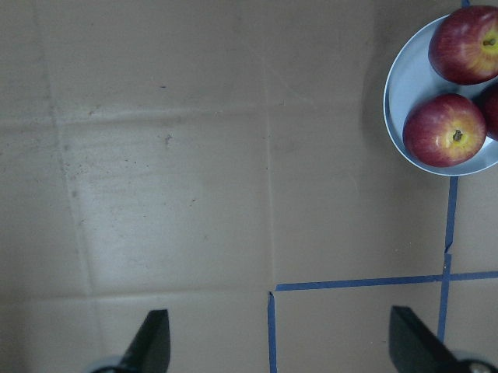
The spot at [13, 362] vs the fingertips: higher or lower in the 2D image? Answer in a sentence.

In the 2D image, the spot at [13, 362] appears lower than the fingertips.

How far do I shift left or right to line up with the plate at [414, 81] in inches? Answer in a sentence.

The lateral shift required before the jaws line up with the plate is 6.9 inches right.

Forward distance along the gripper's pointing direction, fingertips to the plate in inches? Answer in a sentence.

Looking down the gripper's axis, the fingertips are behind the plate by 10.9 inches.

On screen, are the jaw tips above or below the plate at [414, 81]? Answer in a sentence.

In the picture, the jaw tips are below the plate at [414, 81].

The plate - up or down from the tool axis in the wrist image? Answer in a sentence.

To point right at the plate, the image-frame shift for the gripper is up.

